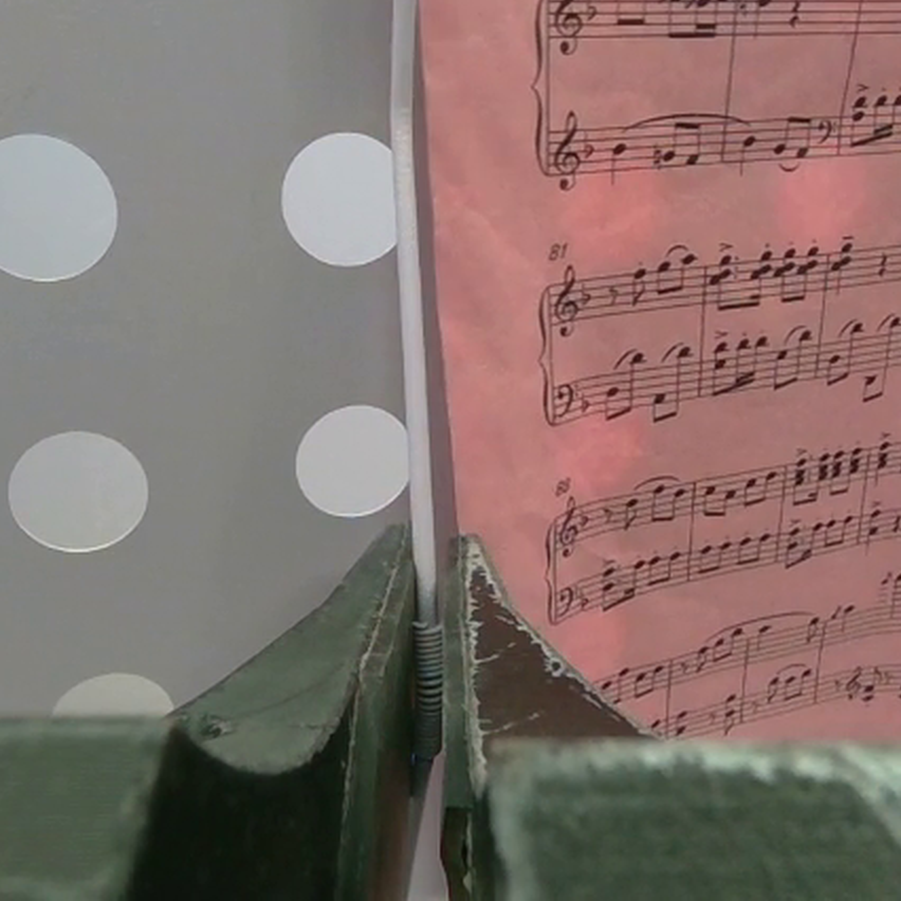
Seen from the wrist camera, the pink sheet at pixel [885, 354] is offset from the fingertips by 8.8cm right.
The distance between the lens and the pink sheet at pixel [885, 354] is 18.1cm.
